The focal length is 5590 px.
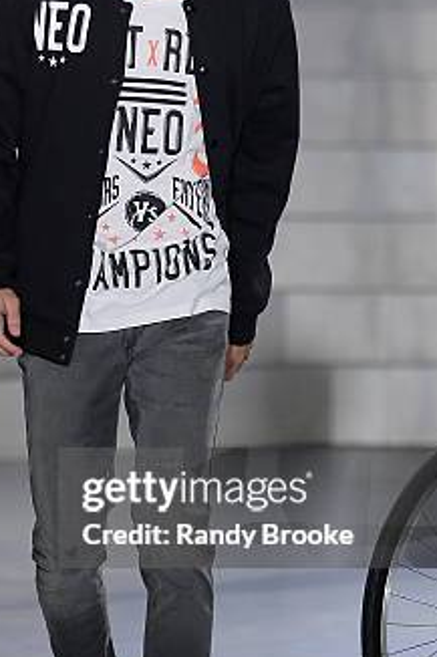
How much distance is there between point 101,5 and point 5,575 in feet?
15.3

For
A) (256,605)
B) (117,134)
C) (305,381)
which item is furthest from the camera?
(305,381)

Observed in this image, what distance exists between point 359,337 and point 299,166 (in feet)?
2.16

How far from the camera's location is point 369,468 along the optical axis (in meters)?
14.5

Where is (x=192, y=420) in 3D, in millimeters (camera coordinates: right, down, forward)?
(-33, 117, 7138)

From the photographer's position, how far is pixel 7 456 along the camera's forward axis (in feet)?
48.5

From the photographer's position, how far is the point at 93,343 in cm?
713

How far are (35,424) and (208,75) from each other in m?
0.53

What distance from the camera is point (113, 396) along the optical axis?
7.26 metres

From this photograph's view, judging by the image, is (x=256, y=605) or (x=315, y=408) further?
(x=315, y=408)

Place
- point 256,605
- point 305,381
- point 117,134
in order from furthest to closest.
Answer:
point 305,381, point 256,605, point 117,134

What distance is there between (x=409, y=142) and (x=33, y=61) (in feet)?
31.4

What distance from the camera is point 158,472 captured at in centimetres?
715

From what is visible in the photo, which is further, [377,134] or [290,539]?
[377,134]

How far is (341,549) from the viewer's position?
12.8 meters

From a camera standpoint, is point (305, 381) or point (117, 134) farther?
point (305, 381)

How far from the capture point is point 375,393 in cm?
1538

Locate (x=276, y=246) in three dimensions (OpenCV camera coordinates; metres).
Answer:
(0.16, -0.23, 15.73)

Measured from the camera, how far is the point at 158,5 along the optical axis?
7.11 m

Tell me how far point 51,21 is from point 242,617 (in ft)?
12.3

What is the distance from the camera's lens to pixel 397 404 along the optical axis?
50.5 ft

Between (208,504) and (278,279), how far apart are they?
8632 millimetres

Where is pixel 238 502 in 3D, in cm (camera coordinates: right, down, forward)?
(3, 28, 898)
